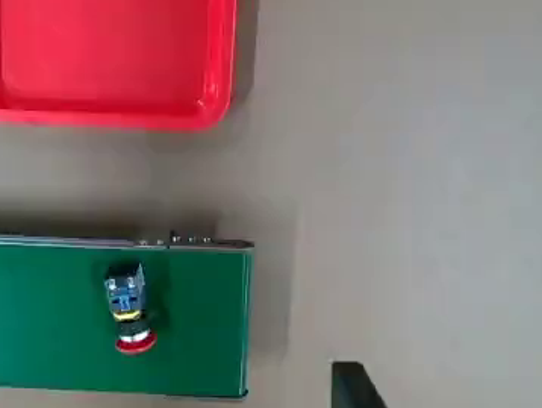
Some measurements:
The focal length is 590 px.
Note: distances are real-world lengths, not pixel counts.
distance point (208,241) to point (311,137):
152mm
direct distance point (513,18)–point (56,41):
455mm
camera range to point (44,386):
571mm
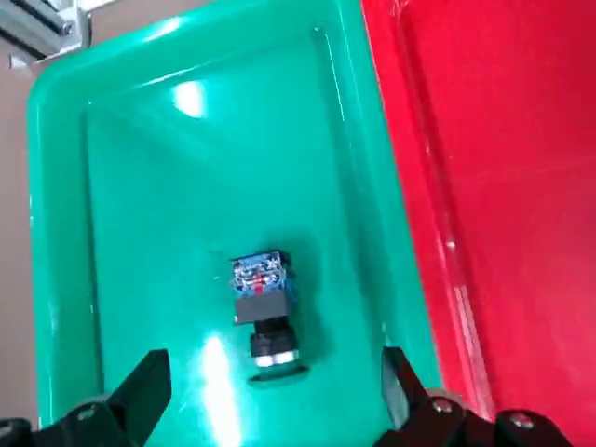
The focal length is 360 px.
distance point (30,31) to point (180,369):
290mm
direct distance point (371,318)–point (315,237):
62mm
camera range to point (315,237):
241mm
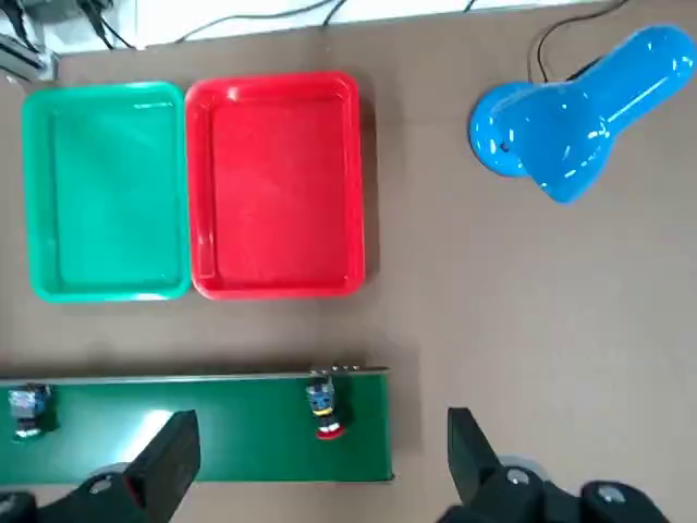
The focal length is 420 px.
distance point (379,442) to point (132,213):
519mm
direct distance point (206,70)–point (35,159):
304mm
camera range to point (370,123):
647mm
